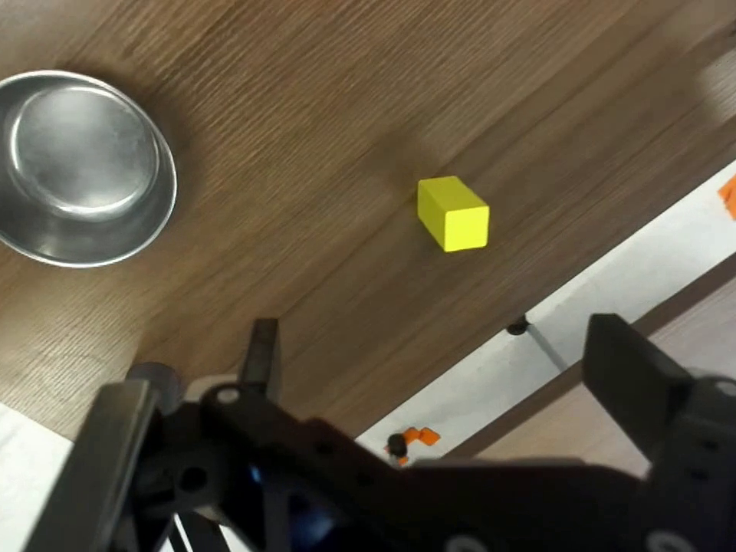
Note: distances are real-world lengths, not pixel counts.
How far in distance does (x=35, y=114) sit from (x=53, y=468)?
129.0 centimetres

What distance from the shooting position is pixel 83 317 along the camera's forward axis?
413 mm

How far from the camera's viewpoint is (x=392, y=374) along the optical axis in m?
0.513

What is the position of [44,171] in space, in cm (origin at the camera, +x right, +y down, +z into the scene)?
(-20.8, -6.7, 35.1)

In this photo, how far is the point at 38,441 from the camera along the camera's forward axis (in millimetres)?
1281

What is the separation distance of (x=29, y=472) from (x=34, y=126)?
1.296 m

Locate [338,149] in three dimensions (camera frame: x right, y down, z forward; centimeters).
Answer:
(-2.1, -8.9, 39.5)

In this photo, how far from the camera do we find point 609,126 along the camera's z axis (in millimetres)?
439

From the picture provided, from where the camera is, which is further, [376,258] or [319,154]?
[376,258]

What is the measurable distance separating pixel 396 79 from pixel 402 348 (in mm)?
231

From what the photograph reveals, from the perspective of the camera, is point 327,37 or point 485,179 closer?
point 327,37

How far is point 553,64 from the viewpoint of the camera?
15.84 inches

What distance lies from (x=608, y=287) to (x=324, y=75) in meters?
1.347

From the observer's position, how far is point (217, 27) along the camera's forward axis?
33.6cm

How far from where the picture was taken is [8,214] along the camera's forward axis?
0.328m

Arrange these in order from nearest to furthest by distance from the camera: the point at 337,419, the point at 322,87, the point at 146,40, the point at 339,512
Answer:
the point at 339,512
the point at 146,40
the point at 322,87
the point at 337,419

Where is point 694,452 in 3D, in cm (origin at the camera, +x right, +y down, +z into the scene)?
(5.2, 2.8, 9.4)

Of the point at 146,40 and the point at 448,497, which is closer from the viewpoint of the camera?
the point at 448,497

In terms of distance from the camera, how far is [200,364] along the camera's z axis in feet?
1.511

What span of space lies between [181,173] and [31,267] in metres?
0.128

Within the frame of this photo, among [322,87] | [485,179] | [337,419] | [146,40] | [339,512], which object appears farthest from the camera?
[337,419]

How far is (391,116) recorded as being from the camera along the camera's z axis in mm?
393
